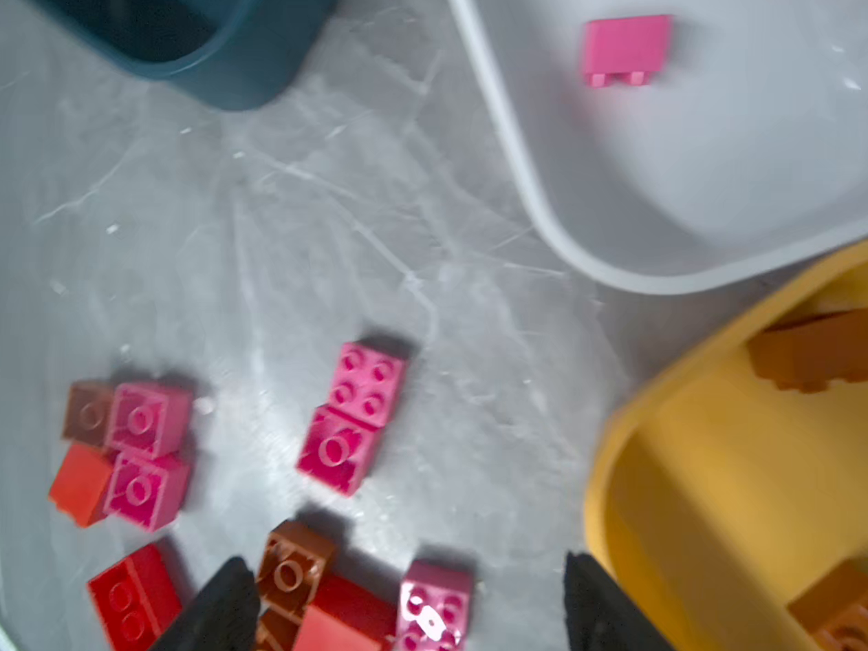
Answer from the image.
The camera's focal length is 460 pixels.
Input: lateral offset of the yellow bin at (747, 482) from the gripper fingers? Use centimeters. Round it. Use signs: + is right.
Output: +15
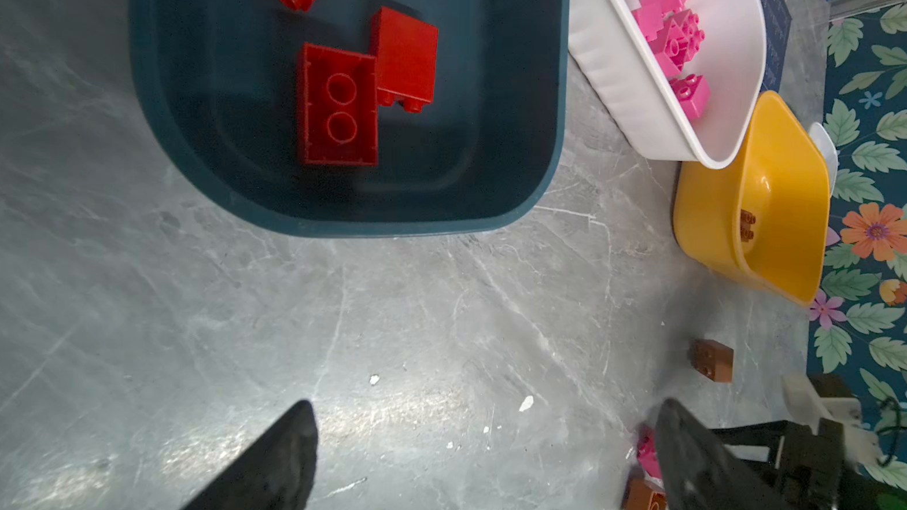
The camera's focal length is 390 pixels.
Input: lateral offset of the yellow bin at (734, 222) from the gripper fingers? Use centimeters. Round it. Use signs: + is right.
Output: +20
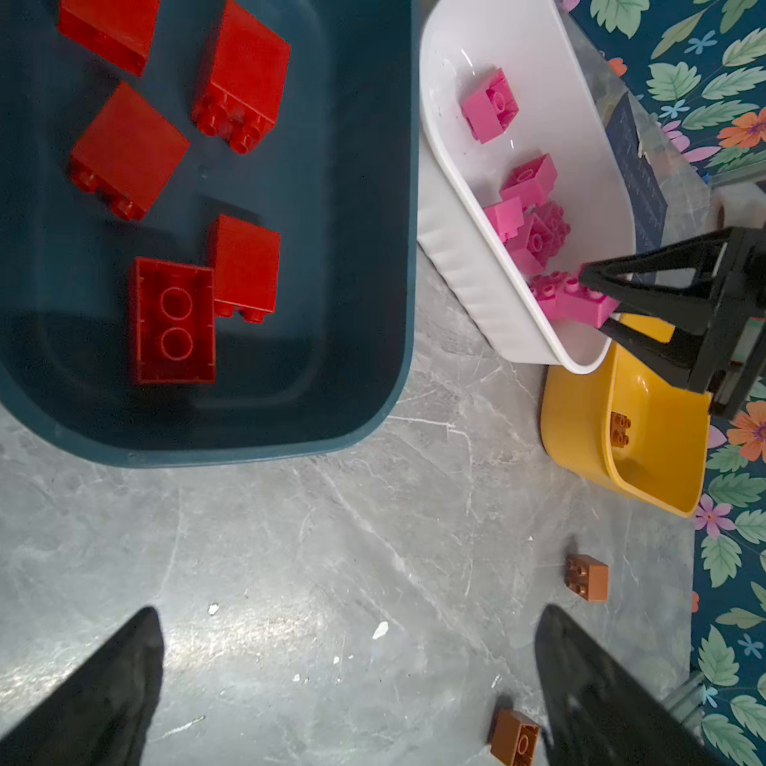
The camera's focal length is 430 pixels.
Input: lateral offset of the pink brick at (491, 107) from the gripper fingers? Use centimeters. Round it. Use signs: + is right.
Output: +9
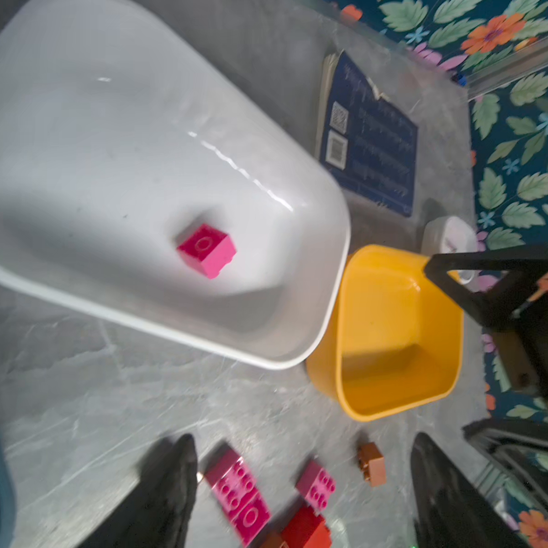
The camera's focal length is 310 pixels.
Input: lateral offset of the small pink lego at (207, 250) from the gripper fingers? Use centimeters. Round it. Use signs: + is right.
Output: -8
